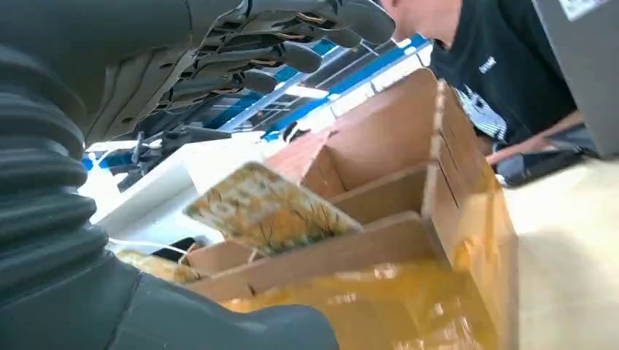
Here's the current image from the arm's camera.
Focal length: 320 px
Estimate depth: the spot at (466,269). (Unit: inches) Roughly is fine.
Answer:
About 4 inches
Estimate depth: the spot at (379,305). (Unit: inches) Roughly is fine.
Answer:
About 5 inches
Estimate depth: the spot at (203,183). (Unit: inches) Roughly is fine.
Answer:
About 21 inches
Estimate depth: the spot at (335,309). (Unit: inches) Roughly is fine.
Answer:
About 5 inches
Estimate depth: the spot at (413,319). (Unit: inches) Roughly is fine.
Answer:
About 4 inches
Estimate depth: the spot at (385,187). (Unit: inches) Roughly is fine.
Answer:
About 6 inches
